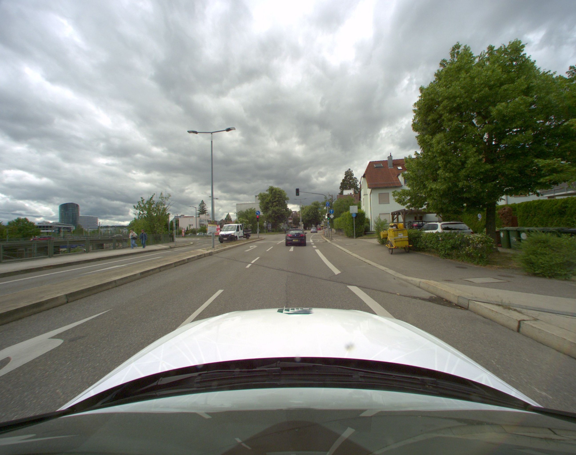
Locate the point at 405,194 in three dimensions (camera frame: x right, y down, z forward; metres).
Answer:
(5.03, -1.40, 9.56)

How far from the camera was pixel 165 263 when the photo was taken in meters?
8.49

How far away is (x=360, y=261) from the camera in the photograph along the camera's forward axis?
9.48m

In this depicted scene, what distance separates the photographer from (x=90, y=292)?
499 cm

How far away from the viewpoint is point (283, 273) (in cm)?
735

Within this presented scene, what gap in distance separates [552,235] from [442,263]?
297cm

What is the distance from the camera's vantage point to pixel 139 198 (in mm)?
24957

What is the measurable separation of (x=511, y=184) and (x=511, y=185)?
0.07 m

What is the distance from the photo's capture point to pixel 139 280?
6462mm

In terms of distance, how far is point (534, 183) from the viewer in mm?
6682

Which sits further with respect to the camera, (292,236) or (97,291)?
(292,236)

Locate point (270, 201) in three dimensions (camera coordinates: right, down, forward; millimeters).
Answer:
(-6691, -7650, 67297)

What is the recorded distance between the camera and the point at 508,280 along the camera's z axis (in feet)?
17.0

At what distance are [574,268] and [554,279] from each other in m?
0.44

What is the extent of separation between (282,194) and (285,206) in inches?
149

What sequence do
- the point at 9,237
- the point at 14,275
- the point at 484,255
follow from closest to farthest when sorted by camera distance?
1. the point at 484,255
2. the point at 14,275
3. the point at 9,237

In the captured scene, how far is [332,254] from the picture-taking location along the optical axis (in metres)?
11.9

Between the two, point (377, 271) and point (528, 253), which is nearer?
point (528, 253)

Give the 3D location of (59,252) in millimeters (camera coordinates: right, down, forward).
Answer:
(-14625, 1593, 13521)

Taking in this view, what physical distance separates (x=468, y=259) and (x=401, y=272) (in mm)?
2856

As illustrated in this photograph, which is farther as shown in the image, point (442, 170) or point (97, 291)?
point (442, 170)

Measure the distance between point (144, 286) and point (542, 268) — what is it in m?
10.1

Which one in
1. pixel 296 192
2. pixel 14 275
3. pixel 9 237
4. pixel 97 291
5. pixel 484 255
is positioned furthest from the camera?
pixel 9 237
